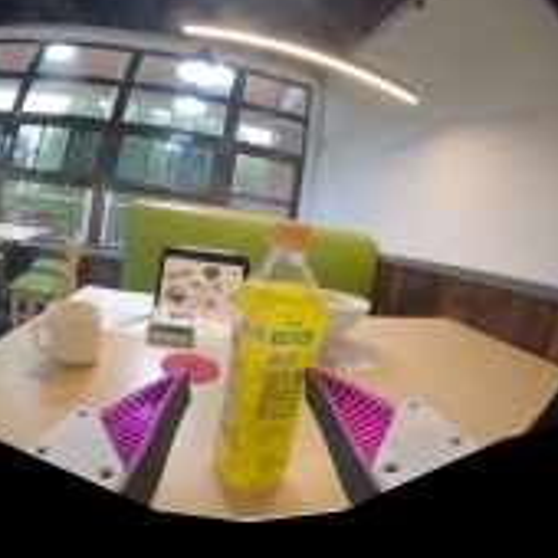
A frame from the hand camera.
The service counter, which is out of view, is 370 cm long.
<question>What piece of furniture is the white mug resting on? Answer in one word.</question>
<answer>Table</answer>
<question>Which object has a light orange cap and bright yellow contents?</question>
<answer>A drink bottle</answer>
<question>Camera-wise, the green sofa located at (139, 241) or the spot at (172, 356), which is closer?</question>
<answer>the spot at (172, 356)</answer>
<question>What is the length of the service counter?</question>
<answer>370 cm</answer>
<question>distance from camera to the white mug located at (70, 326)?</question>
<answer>0.29 m</answer>
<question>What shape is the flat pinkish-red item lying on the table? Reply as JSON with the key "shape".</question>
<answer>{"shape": "round"}</answer>
